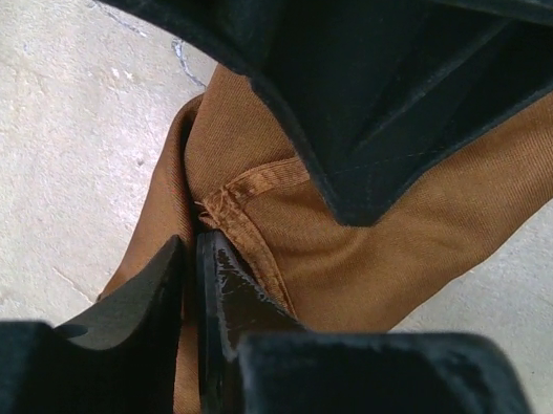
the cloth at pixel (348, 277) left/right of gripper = right
